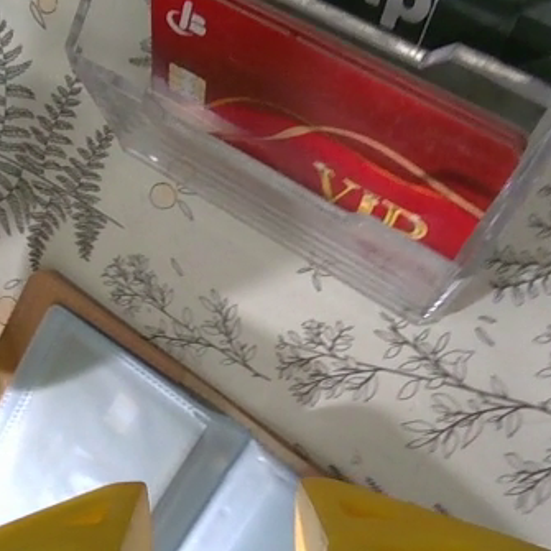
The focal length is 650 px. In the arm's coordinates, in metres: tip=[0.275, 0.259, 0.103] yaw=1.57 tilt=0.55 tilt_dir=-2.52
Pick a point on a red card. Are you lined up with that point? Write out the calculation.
Red card: at (398, 152)
Spot straight below the gripper: (328, 394)
Offset right in the picture ≈ 0.023 m
Offset up in the picture ≈ 0.059 m
Picture right, in the arm's axes = (cos(yaw), sin(yaw)) = (cos(1.57), sin(1.57)) = (0.001, 1.000)
Picture up, in the arm's axes = (-sin(yaw), cos(yaw)) = (-1.000, 0.001)
Move = offset right × picture right + offset up × picture up = 0.023 × (0.001, 1.000) + 0.059 × (-1.000, 0.001) = (-0.059, 0.023) m
New position = tip + move = (0.275, 0.259) + (-0.059, 0.023) = (0.216, 0.282) m
Distance to move = √((-0.059)² + 0.023²) = 0.063 m
Lined up (within 0.02 m)? 0.063 ≥ 0.02, so no
